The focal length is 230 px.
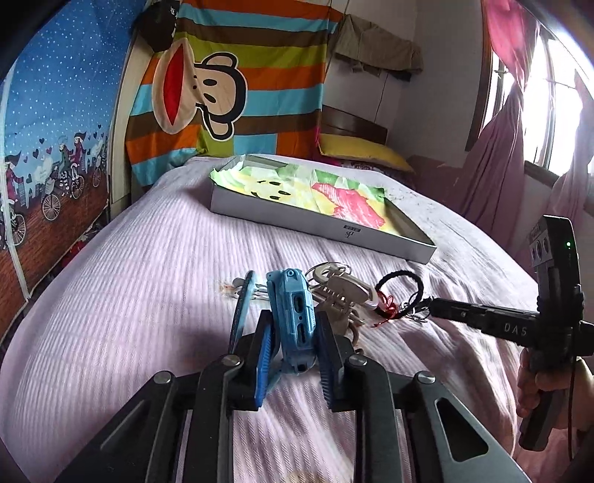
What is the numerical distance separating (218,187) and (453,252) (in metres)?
0.421

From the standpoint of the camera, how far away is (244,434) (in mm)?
84

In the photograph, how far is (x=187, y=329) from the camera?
4.89 inches

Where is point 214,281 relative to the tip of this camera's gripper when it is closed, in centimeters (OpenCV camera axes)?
(-6.1, -1.7, 3.9)

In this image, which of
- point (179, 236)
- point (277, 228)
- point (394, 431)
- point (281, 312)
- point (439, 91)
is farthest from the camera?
point (439, 91)

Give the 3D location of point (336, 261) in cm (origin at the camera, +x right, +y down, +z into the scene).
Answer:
(5.1, 0.2, 26.4)

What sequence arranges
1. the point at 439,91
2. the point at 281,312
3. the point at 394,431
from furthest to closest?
1. the point at 439,91
2. the point at 281,312
3. the point at 394,431

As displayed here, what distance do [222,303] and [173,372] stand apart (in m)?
0.065

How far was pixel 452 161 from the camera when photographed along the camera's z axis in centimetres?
108.9

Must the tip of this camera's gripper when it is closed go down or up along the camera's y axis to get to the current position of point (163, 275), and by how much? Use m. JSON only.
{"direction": "up", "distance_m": 0.023}

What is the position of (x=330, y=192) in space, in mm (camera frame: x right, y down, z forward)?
(78, -142, 468)

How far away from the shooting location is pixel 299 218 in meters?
0.272

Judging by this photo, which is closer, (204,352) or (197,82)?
(204,352)

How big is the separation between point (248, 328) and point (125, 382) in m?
0.087

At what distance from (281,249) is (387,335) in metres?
0.139

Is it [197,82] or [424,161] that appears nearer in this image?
[197,82]

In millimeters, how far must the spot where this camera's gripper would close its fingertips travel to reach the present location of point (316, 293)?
56

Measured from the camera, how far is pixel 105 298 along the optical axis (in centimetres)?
11.3

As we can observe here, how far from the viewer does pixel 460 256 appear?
1.169 feet

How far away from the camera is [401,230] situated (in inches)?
16.60

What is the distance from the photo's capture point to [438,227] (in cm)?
46.1

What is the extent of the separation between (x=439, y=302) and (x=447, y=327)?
53 mm

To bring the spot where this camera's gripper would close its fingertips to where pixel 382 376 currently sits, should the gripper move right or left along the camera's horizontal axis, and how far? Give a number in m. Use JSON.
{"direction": "right", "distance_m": 0.030}

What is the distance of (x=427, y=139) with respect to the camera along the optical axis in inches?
50.96

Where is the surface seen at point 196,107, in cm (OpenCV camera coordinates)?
(-57.1, -89.3, 104.3)

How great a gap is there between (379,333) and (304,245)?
137 millimetres
